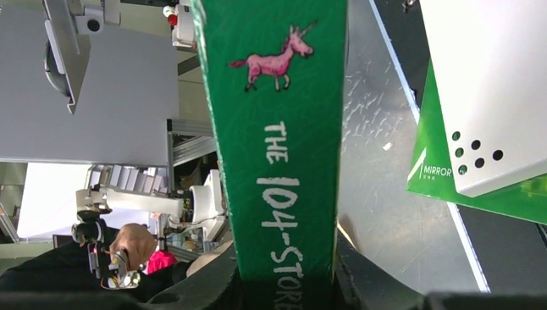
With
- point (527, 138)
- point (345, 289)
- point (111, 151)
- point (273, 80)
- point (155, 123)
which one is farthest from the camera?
point (155, 123)

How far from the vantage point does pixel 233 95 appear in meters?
0.064

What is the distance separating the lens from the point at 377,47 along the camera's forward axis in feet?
1.441

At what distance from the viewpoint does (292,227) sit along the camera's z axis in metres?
0.080

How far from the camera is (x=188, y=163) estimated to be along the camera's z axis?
2895mm

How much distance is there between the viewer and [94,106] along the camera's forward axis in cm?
222.2

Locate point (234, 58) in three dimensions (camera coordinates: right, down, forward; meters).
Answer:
(-0.006, -0.016, 0.061)

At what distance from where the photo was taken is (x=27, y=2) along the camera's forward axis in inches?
101.64

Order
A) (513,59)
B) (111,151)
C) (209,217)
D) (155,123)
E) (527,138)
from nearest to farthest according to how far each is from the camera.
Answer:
1. (527,138)
2. (513,59)
3. (209,217)
4. (111,151)
5. (155,123)

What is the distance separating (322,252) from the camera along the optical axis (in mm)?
85

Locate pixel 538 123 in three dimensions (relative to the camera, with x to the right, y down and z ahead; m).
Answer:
(0.175, -0.021, 0.231)

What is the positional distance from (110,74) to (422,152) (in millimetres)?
2365

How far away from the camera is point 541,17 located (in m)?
0.244

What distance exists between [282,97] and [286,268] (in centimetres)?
4.3

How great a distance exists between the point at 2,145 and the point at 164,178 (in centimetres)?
81.4

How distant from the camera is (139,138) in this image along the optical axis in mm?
2250

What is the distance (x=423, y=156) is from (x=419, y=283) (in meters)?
0.288

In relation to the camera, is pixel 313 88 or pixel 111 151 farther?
pixel 111 151

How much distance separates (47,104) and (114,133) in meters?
0.374

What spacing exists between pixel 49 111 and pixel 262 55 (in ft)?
7.895

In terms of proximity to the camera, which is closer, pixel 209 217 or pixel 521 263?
pixel 521 263

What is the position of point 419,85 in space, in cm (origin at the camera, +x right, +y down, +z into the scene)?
(15.0, -7.2, 37.1)

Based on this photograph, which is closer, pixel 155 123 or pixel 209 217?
pixel 209 217
